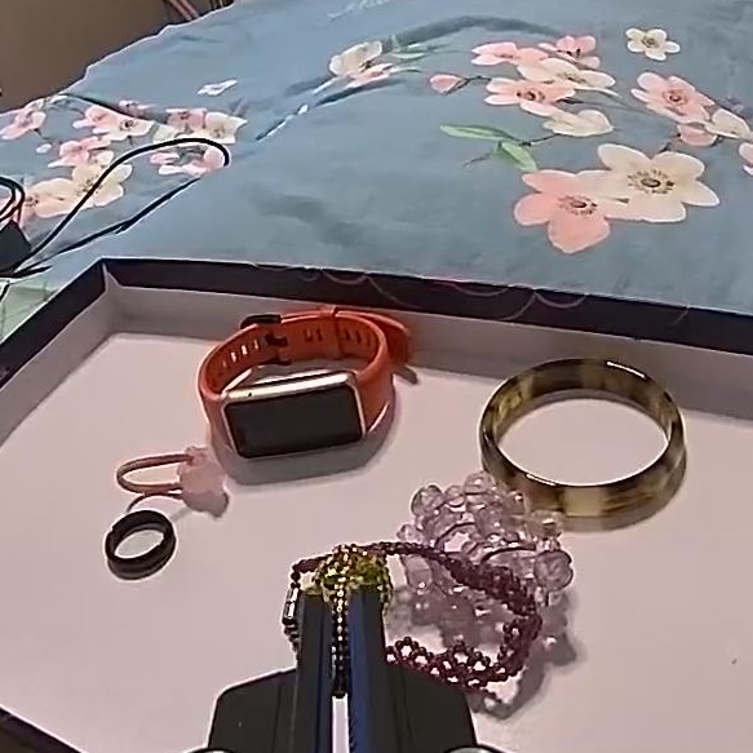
width of the orange smartwatch in scene ... 0.067 metres
the orange smartwatch camera range ... 0.243 metres
